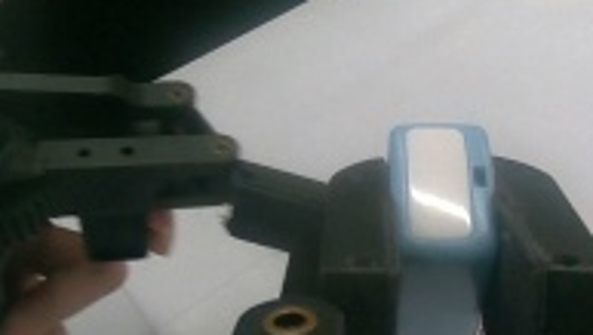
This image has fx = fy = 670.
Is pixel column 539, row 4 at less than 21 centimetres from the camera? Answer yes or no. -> No
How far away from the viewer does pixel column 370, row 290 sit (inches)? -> 2.8 inches
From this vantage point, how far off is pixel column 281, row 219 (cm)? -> 17.4 centimetres
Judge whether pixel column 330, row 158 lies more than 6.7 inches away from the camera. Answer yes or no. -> Yes
